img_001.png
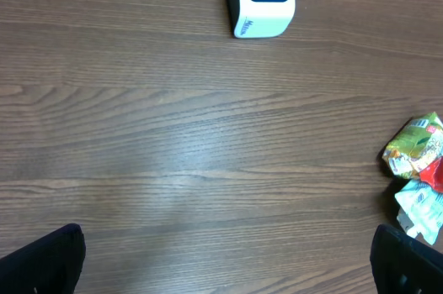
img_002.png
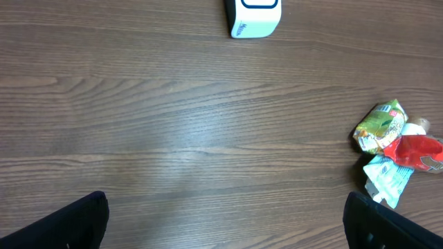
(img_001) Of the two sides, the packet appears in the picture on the right.
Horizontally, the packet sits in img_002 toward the right.
